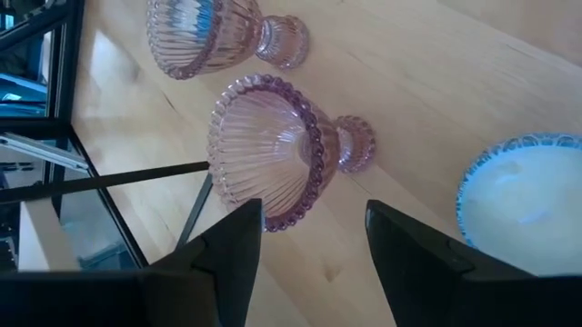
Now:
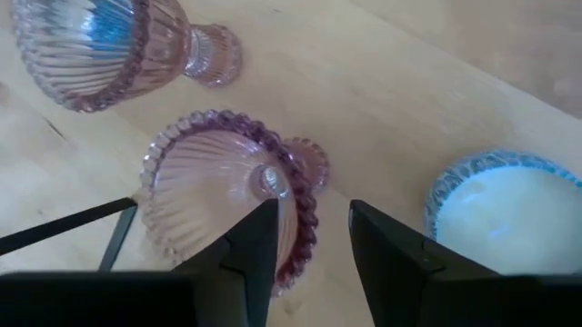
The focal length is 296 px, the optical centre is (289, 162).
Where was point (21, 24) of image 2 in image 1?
[150, 19]
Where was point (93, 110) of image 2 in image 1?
[185, 78]
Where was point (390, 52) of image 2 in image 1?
[444, 35]
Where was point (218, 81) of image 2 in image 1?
[288, 64]
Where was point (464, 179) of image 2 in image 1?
[492, 156]
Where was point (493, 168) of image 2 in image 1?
[524, 146]
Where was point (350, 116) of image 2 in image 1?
[400, 98]
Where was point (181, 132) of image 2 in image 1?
[238, 92]
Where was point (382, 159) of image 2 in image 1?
[427, 140]
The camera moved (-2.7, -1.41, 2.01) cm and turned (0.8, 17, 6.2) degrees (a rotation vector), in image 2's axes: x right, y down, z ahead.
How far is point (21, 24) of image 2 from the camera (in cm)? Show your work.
In image 1: (150, 19)
Lens distortion: small
Corrected for the turn = (150, 19) rotated by (-0.8, -17, -6.2) degrees = (3, 17)
Parallax in x = 3 − 21 = -18 px
Pixels from centre = 3 − 289 = -286 px
Depth = (focal length × move right − pixels from centre × move ahead) / parallax = (296 × (-2.7) − (-286) × 2.01) / (-18) = (-799.2 − (-574.86)) / (-18) = -224.34 / (-18) = 12.5 cm
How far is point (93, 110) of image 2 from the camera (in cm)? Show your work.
In image 1: (185, 78)
Lens distortion: small
Corrected for the turn = (185, 78) rotated by (-0.8, -17, -6.2) degrees = (61, 87)
Parallax in x = 61 − 93 = -32 px
Pixels from centre = 61 − 289 = -228 px
Depth = (focal length × move right − pixels from centre × move ahead) / parallax = (296 × (-2.7) − (-228) × 2.01) / (-32) = (-799.2 − (-458.28)) / (-32) = -340.92 / (-32) = 10.7 cm
